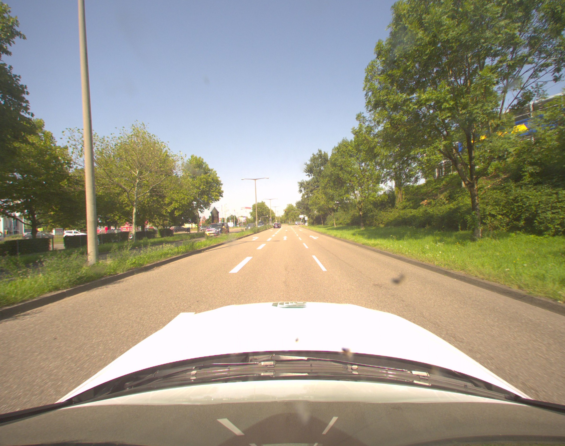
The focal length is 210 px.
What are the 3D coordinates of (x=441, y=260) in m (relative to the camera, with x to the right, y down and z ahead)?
(4.93, 1.21, 6.74)

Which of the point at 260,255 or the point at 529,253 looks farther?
the point at 260,255

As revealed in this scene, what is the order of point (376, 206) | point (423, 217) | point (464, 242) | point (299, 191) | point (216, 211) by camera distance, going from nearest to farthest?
point (464, 242)
point (423, 217)
point (376, 206)
point (216, 211)
point (299, 191)

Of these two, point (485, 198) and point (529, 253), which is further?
point (485, 198)

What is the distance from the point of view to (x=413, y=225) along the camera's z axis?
744 inches

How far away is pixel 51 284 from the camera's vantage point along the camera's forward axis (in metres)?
4.55

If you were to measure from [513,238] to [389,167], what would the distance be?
5800mm

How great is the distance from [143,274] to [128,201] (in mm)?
17279

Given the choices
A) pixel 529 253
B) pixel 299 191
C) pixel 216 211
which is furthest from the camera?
pixel 299 191

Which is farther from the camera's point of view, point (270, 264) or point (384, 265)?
point (270, 264)

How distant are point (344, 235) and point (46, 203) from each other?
2663cm

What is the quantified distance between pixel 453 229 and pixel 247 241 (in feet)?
48.7

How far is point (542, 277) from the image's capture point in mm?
4279

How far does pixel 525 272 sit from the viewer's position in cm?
461

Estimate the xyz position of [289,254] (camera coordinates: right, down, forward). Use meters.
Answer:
(0.14, 1.57, 10.26)

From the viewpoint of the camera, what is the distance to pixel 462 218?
41.2 feet

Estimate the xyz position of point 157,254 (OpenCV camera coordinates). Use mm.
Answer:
(-5185, 1317, 8497)

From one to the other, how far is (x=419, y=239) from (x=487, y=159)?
493cm

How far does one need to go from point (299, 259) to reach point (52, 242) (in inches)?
983

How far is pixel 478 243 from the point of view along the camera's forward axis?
29.0 feet

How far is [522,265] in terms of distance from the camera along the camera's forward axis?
17.3 feet

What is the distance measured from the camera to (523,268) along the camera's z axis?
4730 millimetres

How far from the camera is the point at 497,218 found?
11.1 m
